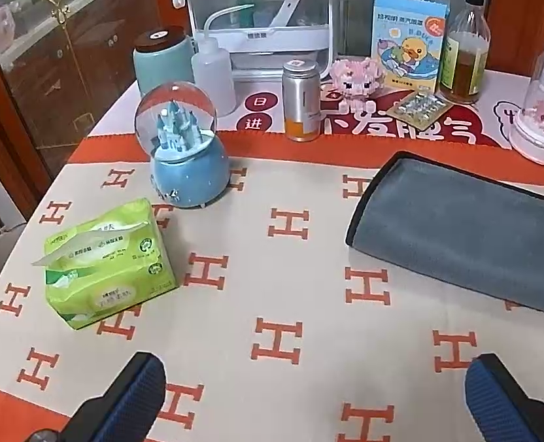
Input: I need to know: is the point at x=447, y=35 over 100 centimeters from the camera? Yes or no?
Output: No.
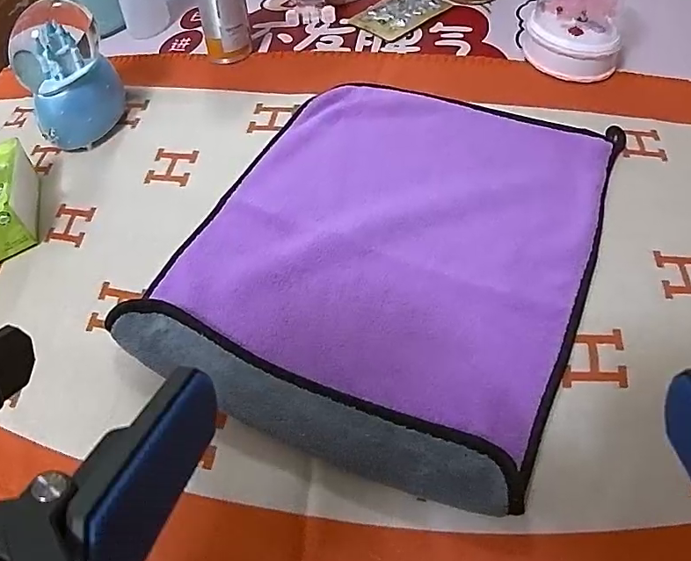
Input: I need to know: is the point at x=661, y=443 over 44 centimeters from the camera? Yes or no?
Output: No.
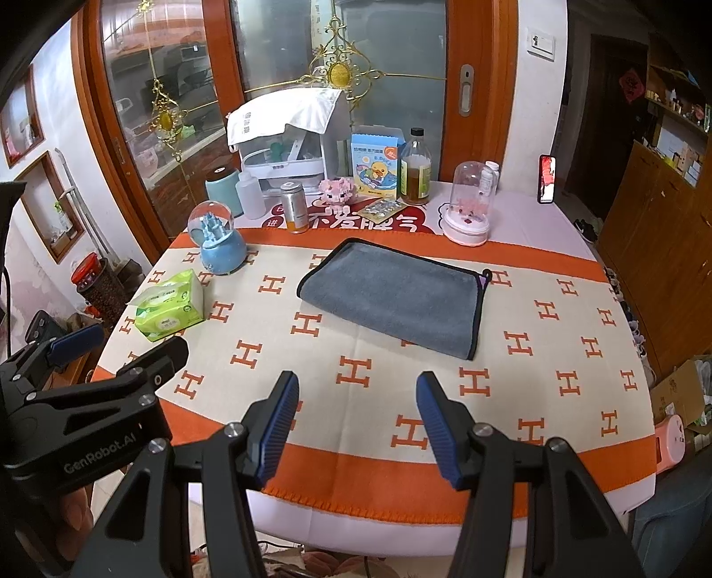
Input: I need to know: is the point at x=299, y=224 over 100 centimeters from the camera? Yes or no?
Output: No.
